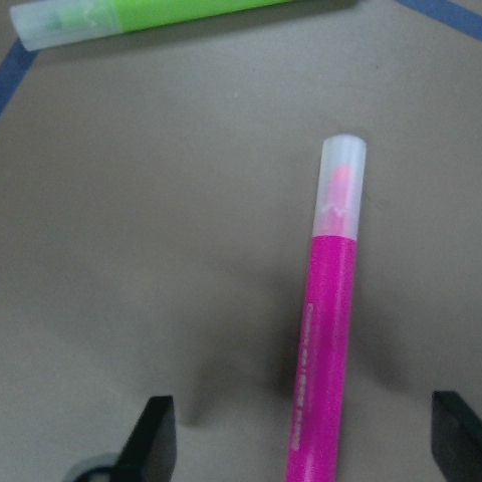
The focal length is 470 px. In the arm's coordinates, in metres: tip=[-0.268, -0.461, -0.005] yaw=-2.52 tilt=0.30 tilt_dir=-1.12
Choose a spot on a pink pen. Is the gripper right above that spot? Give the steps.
Pink pen: at (318, 394)
Spot straight below the gripper: (300, 409)
Offset right in the image: about 0.005 m
Offset up in the image: about 0.007 m
Image right, in the arm's axes = (cos(yaw), sin(yaw)) = (cos(-2.52), sin(-2.52)) = (-0.813, -0.582)
Image up, in the arm's axes = (-sin(yaw), cos(yaw)) = (0.582, -0.813)
Move = offset right * image right + offset up * image up = 0.005 * (-0.813, -0.582) + 0.007 * (0.582, -0.813) = (0.000, -0.009) m
Goal = tip + move = (-0.268, -0.461) + (0.000, -0.009) = (-0.268, -0.470) m
Length of the move = sqrt(0.000^2 + (-0.009)^2) = 0.009 m
Lined up (within 0.02 m)? 0.009 < 0.02, so yes
